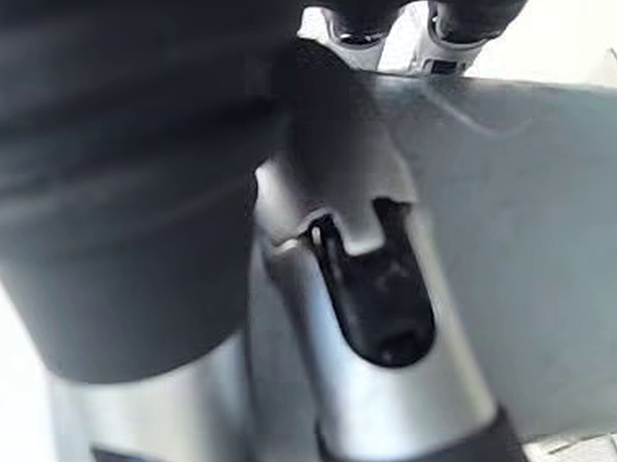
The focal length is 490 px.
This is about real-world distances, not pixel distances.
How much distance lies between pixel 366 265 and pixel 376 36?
0.207 ft

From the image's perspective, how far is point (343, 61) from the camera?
0.075 meters

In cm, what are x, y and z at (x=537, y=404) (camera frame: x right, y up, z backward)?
(3.9, -3.0, -9.3)

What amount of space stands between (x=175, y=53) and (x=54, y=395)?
0.164ft

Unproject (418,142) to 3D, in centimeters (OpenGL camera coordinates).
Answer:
(1.9, 1.6, -9.3)

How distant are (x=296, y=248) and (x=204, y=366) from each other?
0.020 metres

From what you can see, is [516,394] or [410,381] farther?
[516,394]

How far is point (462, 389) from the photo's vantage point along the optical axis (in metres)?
0.071

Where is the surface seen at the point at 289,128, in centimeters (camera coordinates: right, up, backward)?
(-0.3, 1.3, -6.5)

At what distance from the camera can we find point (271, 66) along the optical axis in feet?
0.192

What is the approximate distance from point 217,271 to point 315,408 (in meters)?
0.030

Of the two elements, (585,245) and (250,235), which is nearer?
(250,235)

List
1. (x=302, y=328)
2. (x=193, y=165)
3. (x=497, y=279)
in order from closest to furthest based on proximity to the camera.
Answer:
(x=193, y=165), (x=302, y=328), (x=497, y=279)

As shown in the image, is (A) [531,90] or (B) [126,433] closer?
(B) [126,433]

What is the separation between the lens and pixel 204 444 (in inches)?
2.66

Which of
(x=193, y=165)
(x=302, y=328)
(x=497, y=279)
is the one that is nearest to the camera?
(x=193, y=165)

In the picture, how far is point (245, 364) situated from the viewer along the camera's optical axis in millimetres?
70

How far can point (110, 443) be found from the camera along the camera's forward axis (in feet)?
0.213

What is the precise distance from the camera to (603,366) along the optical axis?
10.1cm

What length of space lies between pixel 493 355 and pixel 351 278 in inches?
1.45

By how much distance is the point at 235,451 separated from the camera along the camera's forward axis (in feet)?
0.233

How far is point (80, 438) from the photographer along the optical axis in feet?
0.216

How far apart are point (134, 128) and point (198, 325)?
2.7 centimetres
